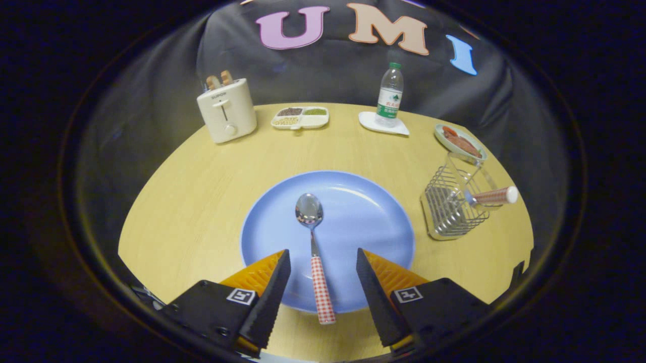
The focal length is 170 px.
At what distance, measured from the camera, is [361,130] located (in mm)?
415

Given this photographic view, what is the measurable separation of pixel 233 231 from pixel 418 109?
2.701 feet

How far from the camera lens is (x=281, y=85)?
56.6 cm

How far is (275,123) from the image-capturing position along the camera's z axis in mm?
396

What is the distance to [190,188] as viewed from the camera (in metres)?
0.263

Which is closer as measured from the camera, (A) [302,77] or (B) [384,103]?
(B) [384,103]

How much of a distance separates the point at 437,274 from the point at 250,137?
1.660 feet

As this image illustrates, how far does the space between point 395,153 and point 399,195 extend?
0.468 feet

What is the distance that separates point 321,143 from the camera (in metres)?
0.361

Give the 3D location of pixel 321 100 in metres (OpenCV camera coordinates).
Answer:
(-0.021, -0.438, 0.624)

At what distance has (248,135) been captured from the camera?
391 mm

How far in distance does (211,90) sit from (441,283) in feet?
1.759

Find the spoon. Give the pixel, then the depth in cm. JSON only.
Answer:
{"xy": [313, 242], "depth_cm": 18.7}

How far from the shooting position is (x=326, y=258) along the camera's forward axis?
0.179 metres

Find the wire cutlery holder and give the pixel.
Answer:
[449,212]

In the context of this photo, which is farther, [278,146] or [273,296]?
[278,146]

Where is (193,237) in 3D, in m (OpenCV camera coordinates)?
(-0.215, 0.091, 0.193)

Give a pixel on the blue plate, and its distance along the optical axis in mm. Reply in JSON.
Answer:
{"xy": [373, 227], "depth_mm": 205}

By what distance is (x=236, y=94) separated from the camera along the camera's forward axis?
0.279 meters
